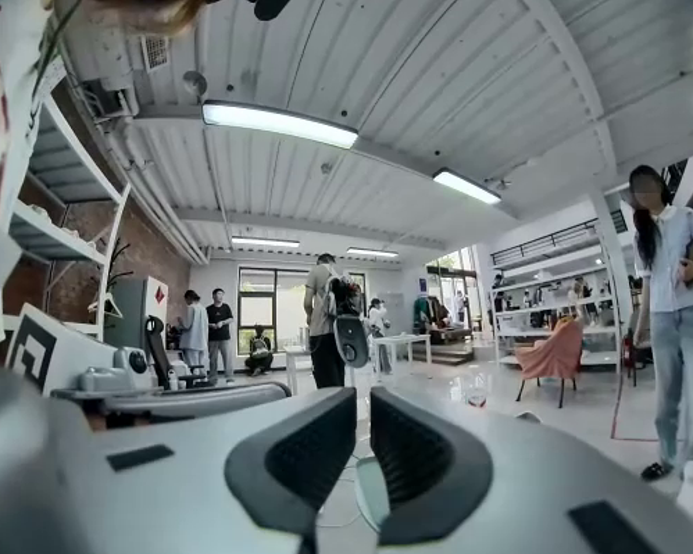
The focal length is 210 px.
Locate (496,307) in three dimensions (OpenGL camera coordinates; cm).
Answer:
(279.2, -55.8, -334.5)

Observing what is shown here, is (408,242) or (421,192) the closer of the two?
(421,192)

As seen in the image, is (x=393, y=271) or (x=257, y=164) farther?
(x=393, y=271)

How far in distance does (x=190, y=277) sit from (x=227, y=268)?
901 mm

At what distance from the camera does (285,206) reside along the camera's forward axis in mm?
3234

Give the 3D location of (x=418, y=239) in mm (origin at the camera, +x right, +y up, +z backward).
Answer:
(1675, 884, -4677)

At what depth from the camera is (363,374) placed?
13.179ft

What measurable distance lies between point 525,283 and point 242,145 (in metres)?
4.387

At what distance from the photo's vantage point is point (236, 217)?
10.695ft

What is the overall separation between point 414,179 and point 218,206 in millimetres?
3013

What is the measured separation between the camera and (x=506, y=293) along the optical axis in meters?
3.318

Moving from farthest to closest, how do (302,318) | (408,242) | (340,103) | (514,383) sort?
(302,318) → (408,242) → (514,383) → (340,103)

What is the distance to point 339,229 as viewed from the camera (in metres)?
3.940

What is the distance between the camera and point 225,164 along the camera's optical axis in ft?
7.269

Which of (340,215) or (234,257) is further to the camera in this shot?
(234,257)

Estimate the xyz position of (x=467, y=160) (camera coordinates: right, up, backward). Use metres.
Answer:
(1.496, 1.489, -2.214)

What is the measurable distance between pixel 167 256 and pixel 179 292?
92.6 cm

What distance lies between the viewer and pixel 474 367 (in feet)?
11.436

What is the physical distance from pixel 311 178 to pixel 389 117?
4.150ft

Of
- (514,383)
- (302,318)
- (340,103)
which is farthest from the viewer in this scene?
(302,318)

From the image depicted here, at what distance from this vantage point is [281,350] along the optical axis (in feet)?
16.313

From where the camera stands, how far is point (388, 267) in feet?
19.014

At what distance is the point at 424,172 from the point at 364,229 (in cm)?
199.3
